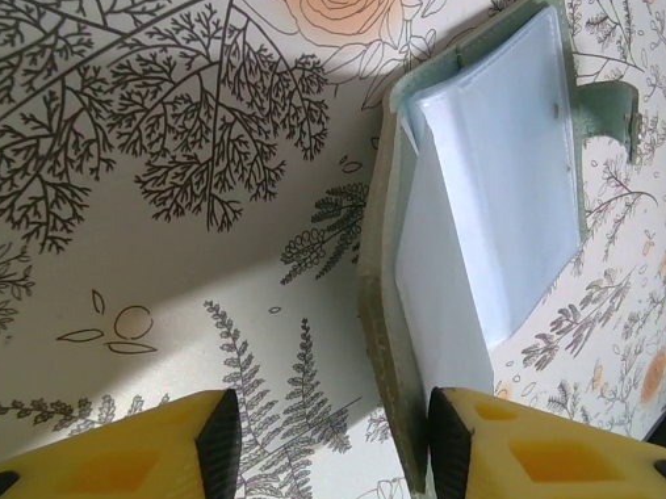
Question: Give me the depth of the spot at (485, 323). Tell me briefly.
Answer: In camera coordinates, the spot at (485, 323) has a depth of 16.9 centimeters.

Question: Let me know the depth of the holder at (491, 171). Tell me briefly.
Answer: The estimated depth of the holder at (491, 171) from the camera is 15.1 centimeters.

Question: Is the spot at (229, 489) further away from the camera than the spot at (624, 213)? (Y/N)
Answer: N.

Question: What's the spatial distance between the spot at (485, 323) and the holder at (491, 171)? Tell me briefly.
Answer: The distance of the spot at (485, 323) from the holder at (491, 171) is about 5.1 centimeters.

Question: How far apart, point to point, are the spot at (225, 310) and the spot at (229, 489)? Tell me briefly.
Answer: The Euclidean distance from the spot at (225, 310) to the spot at (229, 489) measures 3.7 centimeters.

